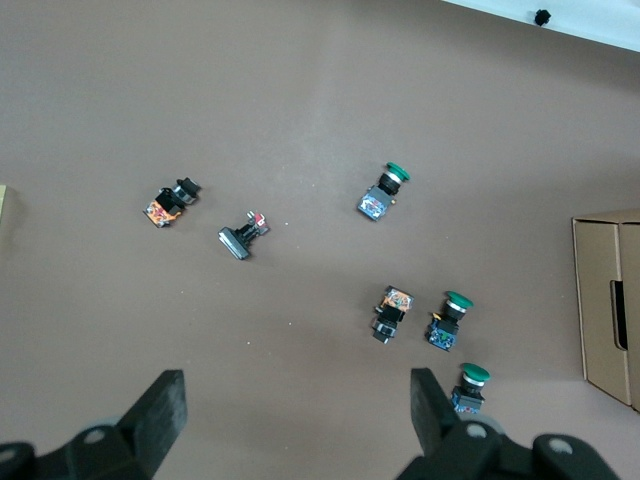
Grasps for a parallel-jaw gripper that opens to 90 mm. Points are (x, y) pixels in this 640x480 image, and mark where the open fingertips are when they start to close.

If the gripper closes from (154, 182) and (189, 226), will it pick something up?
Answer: Yes

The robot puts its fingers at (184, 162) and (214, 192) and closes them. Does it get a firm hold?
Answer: No

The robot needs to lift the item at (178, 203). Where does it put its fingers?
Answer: [[160, 186], [190, 216]]

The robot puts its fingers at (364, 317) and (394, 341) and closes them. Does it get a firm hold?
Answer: Yes

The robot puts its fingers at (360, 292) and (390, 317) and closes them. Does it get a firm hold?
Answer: No

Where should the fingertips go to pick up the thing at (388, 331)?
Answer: [[368, 303], [404, 321]]

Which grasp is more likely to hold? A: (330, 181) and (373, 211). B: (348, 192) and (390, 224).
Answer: B

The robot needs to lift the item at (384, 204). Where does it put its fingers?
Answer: [[366, 180], [399, 205]]

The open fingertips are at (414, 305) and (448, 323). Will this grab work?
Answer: No

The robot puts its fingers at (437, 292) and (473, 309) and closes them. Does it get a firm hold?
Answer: Yes

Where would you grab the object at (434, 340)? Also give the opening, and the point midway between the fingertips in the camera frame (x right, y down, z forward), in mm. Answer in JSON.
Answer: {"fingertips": [[426, 310], [461, 325]], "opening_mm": 56, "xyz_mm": [175, 110, 557]}

